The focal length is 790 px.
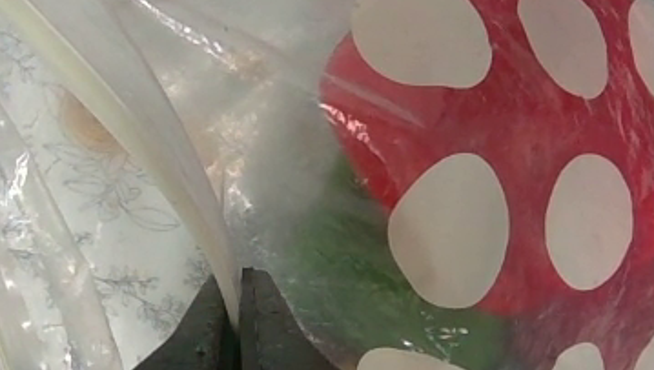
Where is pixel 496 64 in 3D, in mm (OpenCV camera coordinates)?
(36, -26, 173)

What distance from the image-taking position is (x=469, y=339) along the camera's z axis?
0.551 feet

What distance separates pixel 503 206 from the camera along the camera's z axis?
0.562ft

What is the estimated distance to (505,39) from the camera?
0.18 m

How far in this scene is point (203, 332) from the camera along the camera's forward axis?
10.8 centimetres

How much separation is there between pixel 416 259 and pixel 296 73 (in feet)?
0.14

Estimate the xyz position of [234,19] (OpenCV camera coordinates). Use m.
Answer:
(-0.019, -0.033, 0.156)

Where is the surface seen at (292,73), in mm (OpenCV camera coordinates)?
(-7, -22, 154)

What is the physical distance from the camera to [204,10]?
0.15 meters

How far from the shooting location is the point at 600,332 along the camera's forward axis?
19.2cm

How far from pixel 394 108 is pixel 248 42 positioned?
0.104 ft

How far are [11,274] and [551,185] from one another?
0.15 m

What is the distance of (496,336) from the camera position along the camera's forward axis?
172mm

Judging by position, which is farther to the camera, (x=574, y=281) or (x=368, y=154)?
(x=574, y=281)

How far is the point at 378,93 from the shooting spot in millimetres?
158

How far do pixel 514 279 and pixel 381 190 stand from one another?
0.04 meters

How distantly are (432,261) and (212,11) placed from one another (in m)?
0.07

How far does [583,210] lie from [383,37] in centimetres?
6.3

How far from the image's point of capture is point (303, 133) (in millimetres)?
152
